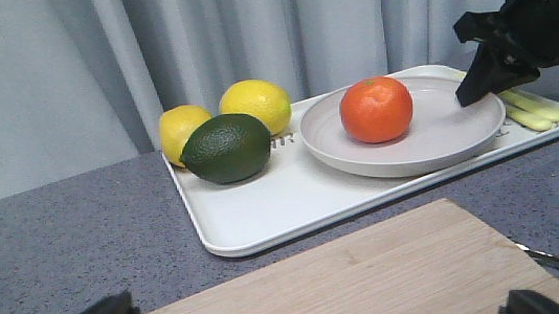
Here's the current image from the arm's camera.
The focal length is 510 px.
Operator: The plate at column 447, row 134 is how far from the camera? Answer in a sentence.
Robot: Looking through the camera, the plate at column 447, row 134 is about 52.3 cm away.
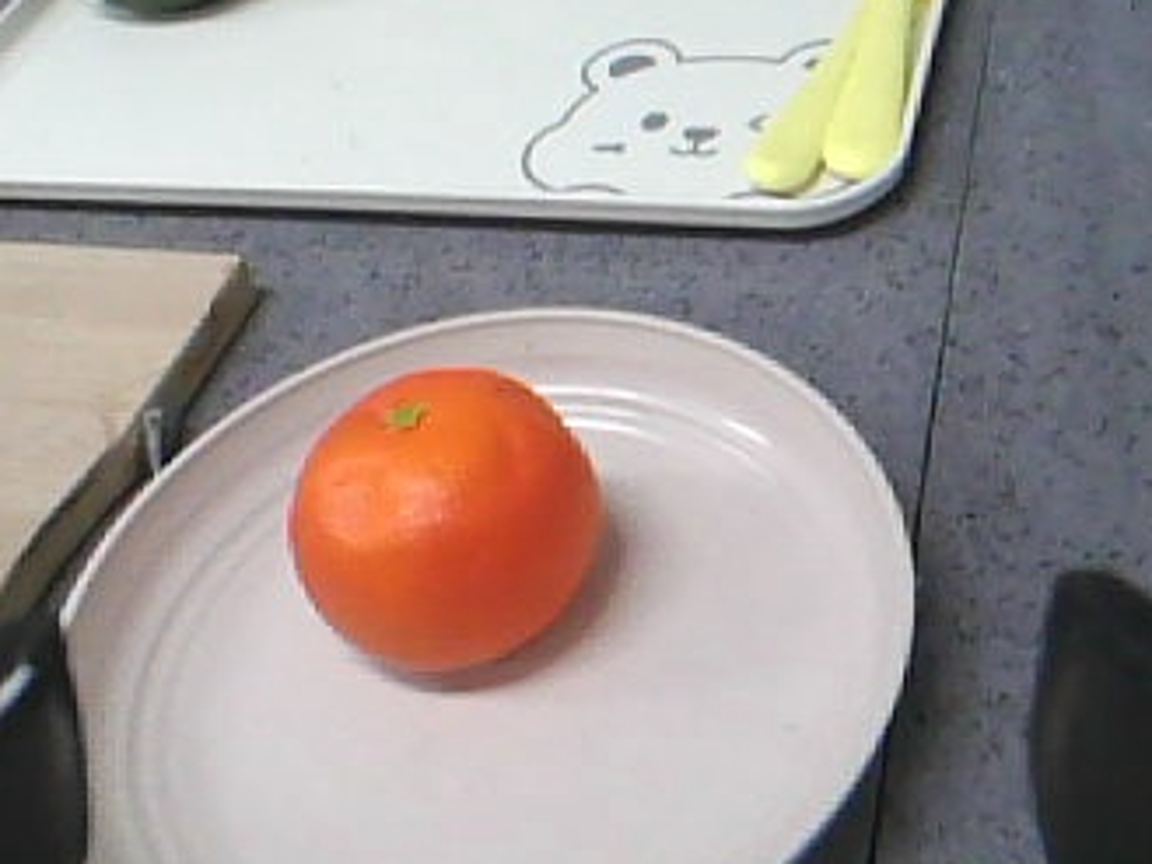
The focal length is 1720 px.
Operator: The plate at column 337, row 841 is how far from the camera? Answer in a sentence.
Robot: Looking through the camera, the plate at column 337, row 841 is about 36.9 cm away.
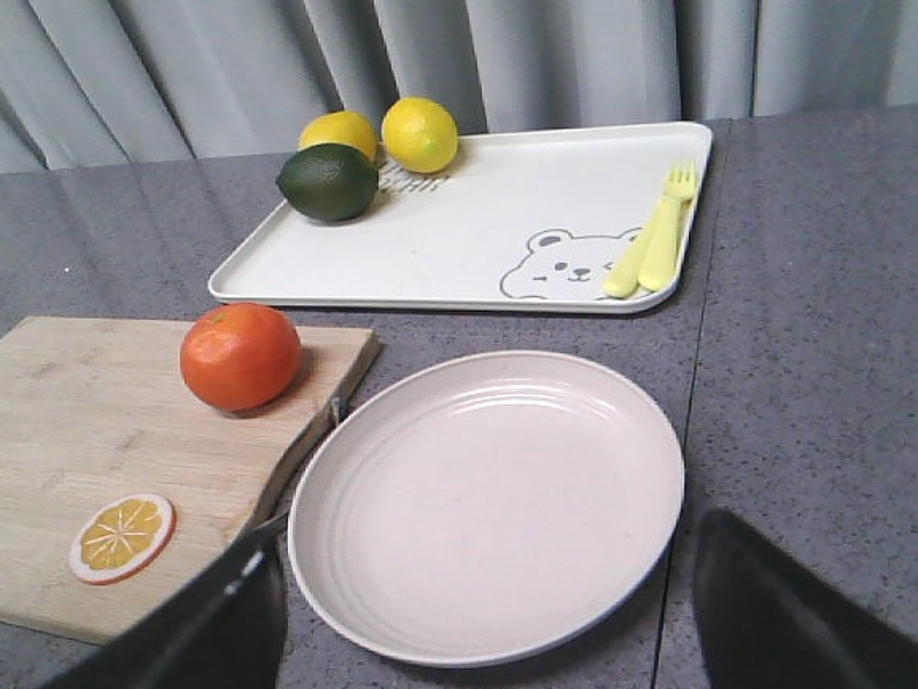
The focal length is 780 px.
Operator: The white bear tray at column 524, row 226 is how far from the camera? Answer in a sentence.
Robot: Looking through the camera, the white bear tray at column 524, row 226 is about 61.9 cm away.
